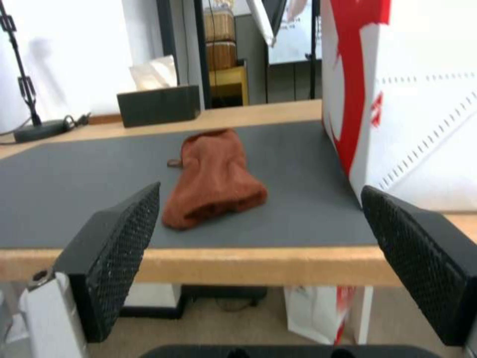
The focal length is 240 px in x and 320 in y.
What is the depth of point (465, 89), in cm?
20.9
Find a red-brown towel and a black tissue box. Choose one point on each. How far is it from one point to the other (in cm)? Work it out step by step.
Red-brown towel: pixel (216, 185), depth ≈ 26.3 cm
Black tissue box: pixel (161, 106), depth ≈ 76.2 cm
Gap across the image ≈ 28.5 cm
Depth gap = 76.2 - 26.3 = 49.9 cm
Distance = √(gap across the image² + depth gap²) = √(28.5² + 49.9²) = 57.5 cm
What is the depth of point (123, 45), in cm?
88.1
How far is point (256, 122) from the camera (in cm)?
65.8
